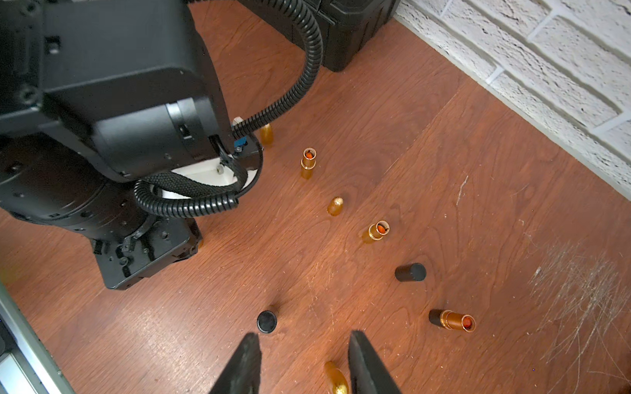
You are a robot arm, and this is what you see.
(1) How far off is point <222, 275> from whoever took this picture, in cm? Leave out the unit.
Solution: 33
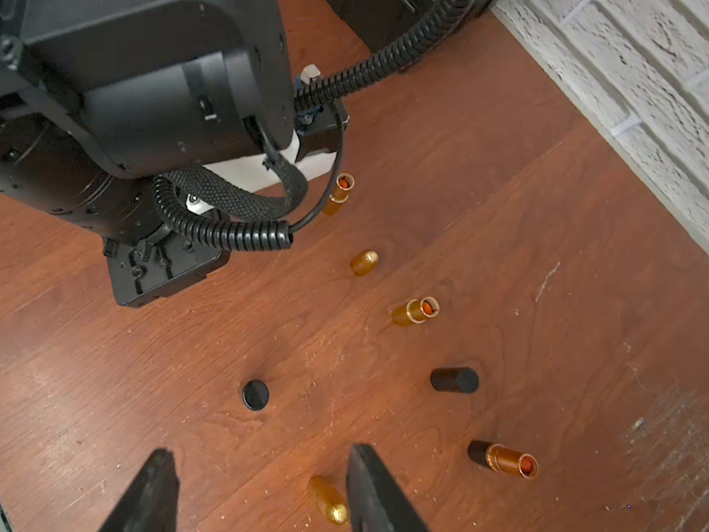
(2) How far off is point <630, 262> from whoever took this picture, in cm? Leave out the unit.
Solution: 52
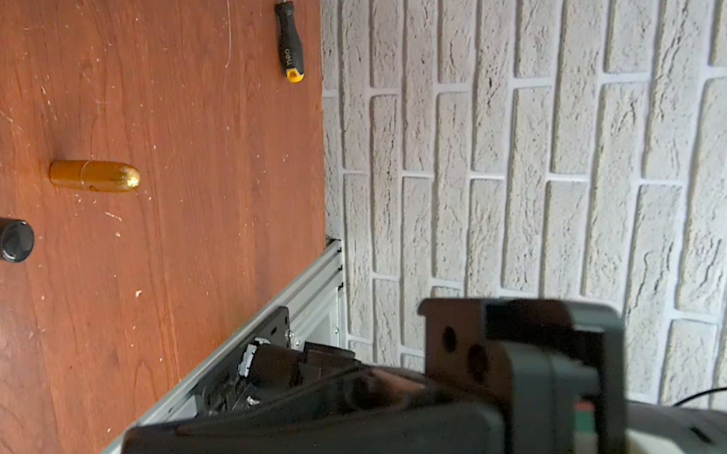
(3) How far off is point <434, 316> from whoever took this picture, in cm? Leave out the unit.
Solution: 16
